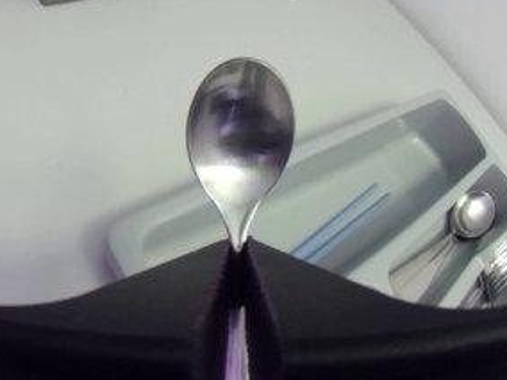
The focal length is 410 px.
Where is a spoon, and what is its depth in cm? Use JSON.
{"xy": [240, 134], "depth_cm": 10.1}
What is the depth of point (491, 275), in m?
0.314
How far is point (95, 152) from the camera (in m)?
0.246
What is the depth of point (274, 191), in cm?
26.9
